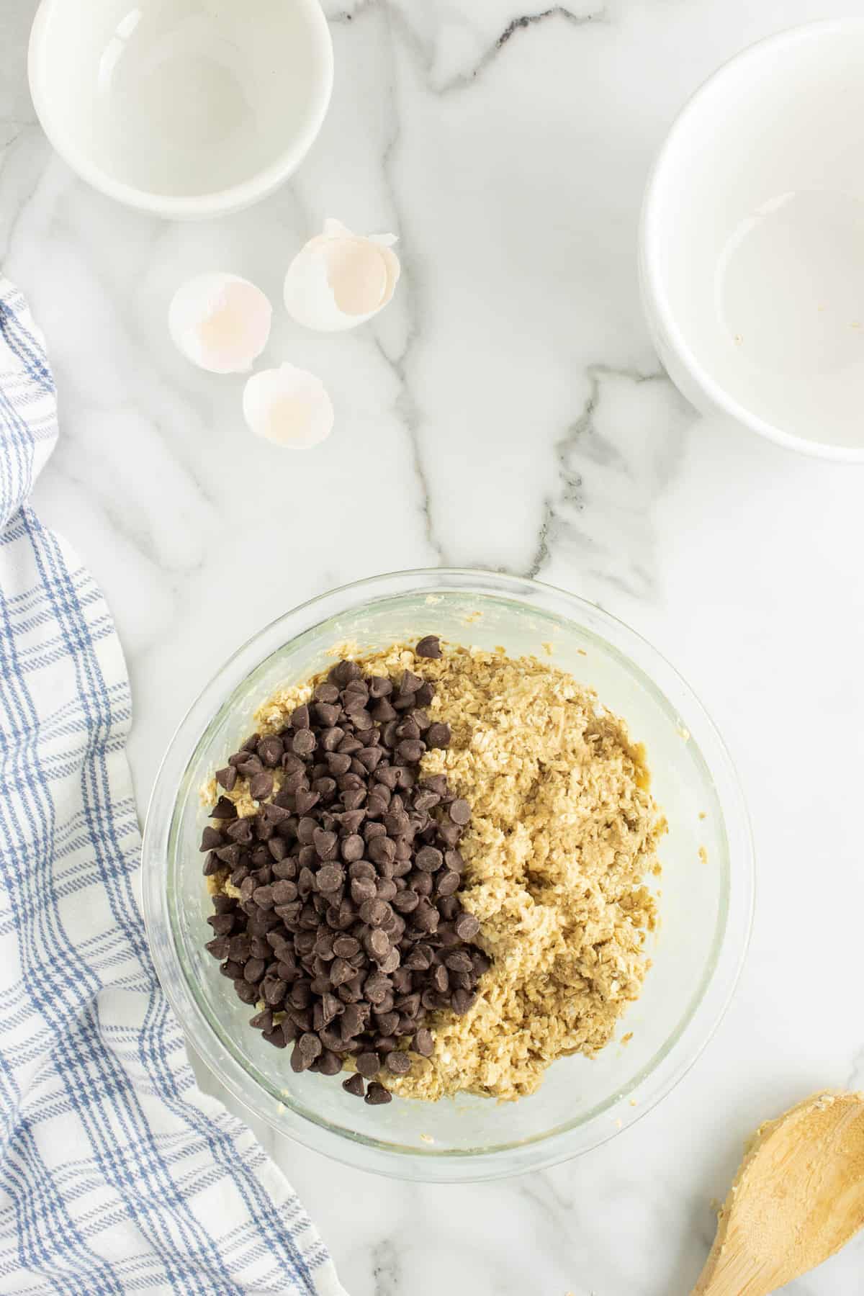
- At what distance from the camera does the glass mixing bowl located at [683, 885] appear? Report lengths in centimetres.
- 61.9cm
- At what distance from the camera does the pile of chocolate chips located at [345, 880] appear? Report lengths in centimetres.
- 56.1cm
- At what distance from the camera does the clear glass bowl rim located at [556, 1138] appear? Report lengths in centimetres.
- 59.6cm
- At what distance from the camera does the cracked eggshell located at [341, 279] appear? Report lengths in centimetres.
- 64.1cm
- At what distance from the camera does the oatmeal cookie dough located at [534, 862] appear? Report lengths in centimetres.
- 57.3cm
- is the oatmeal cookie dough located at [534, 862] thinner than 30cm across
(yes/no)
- Yes
